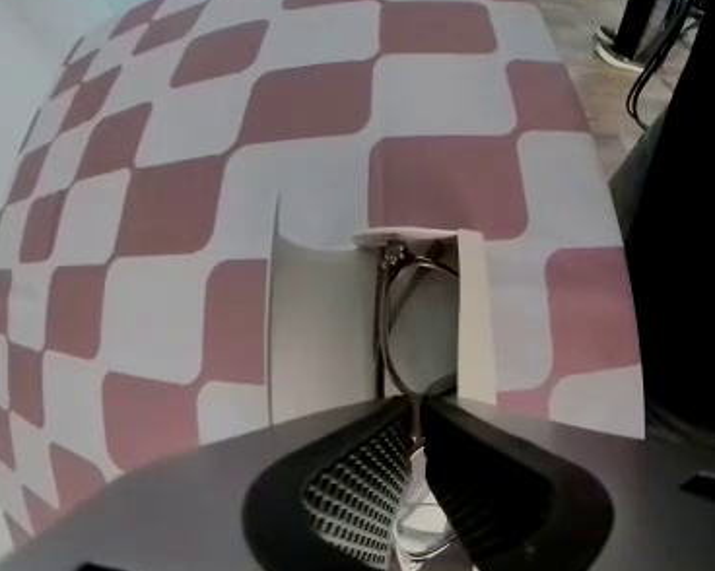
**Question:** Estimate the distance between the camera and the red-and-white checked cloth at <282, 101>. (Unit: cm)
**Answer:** 17.0

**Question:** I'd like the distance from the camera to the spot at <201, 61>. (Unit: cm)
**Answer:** 19.6

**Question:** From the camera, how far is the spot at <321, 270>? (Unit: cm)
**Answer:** 14.8

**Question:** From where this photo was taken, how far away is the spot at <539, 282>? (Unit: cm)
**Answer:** 12.7

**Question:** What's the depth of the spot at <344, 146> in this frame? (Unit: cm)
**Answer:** 15.6

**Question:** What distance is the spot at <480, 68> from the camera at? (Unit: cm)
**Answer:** 14.9

